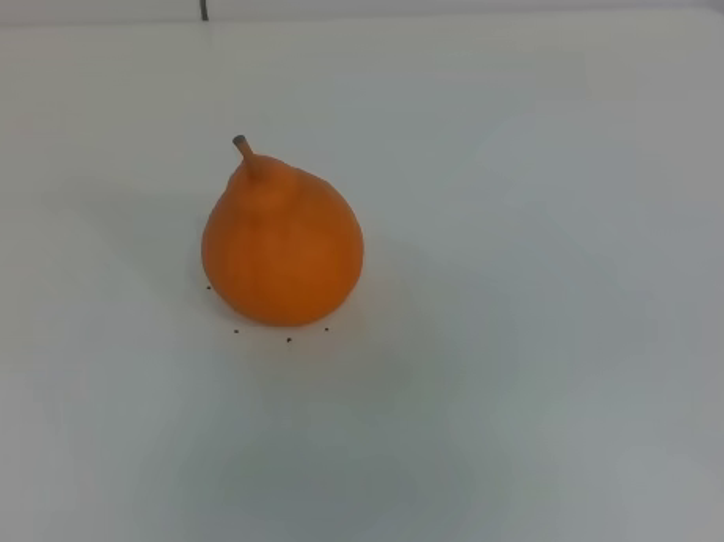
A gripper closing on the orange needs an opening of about 3.1 inches.
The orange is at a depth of 17.7 inches.
